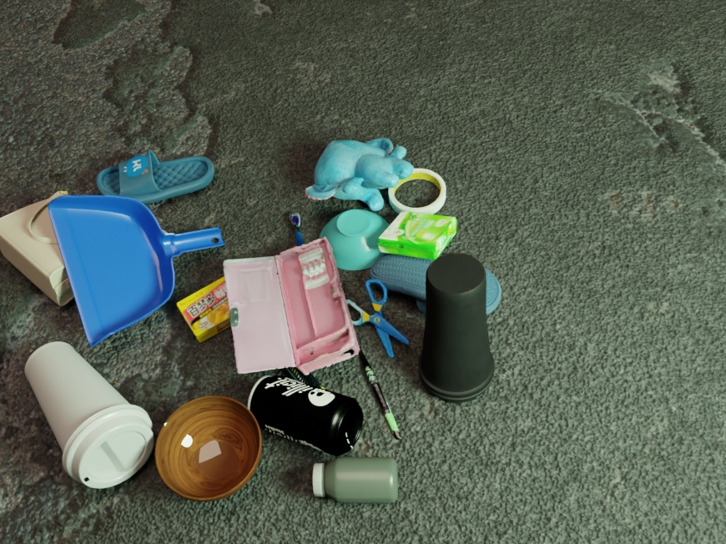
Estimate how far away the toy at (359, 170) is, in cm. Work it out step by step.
Opposite edges: (314, 171), (412, 171)
Real size ≈ 16.1 cm
Apparent size = 412 - 314 = 98 px
Focal length ≈ 770 px
Depth = focal length * real size / apparent size = 770 * 16.1 / 98 = 126.5 cm
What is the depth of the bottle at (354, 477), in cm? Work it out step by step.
Opposite edges: (312, 479), (398, 481)
Real size ≈ 11.3 cm
Apparent size = sqrt((398 - 312)^2 + (481 - 479)^2) = 86 px
Depth = focal length * real size / apparent size = 770 * 11.3 / 86 = 101.2 cm
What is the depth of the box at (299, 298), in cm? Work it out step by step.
Opposite edges: (282, 251), (310, 372)
Real size ≈ 18.5 cm
Apparent size = sqrt((310 - 282)^2 + (372 - 251)^2) = 124 px
Depth = focal length * real size / apparent size = 770 * 18.5 / 124 = 114.9 cm
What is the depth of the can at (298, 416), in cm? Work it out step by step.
Opposite edges: (250, 392), (360, 431)
Real size ≈ 16.0 cm
Apparent size = sqrt((360 - 250)^2 + (431 - 392)^2) = 117 px
Depth = focal length * real size / apparent size = 770 * 16.0 / 117 = 105.3 cm
